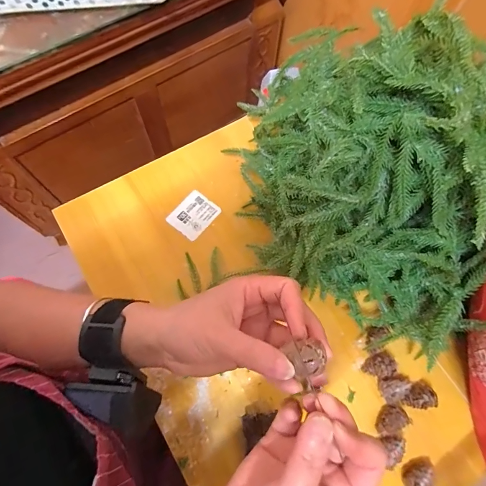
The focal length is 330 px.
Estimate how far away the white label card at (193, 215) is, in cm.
43.3
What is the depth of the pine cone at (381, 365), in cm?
36.4
